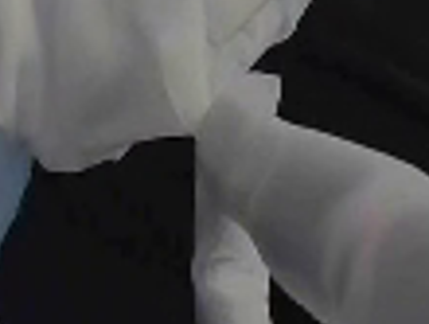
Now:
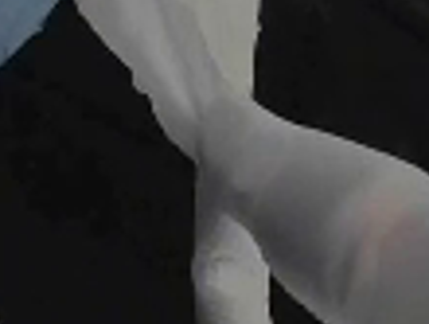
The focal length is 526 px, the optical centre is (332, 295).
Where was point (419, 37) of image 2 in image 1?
[394, 102]
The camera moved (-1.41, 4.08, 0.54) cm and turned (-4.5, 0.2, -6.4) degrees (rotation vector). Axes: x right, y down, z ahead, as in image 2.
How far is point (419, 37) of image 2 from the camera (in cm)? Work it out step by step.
In image 1: (394, 102)
Lens distortion: too large to triangulate
Depth ≈ 104.1 cm
